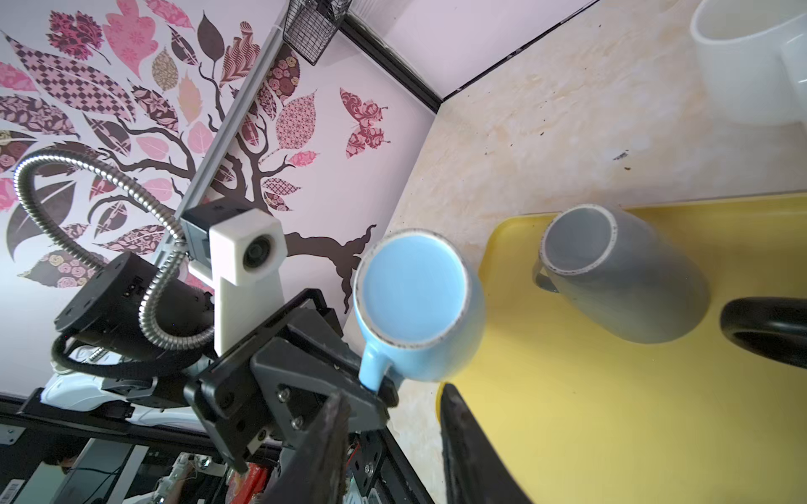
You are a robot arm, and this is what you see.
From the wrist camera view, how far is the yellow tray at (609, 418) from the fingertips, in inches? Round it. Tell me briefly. About 9 inches.
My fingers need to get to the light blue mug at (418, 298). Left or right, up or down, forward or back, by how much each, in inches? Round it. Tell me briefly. Looks like 0 inches right, 0 inches up and 2 inches forward.
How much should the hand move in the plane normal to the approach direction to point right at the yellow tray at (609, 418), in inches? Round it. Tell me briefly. Move the gripper 7 inches right and 5 inches down.
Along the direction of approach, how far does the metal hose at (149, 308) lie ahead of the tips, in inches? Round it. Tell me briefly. 3 inches more.
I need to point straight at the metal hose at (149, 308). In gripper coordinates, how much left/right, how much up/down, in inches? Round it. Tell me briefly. Move the gripper 6 inches left and 1 inch down.
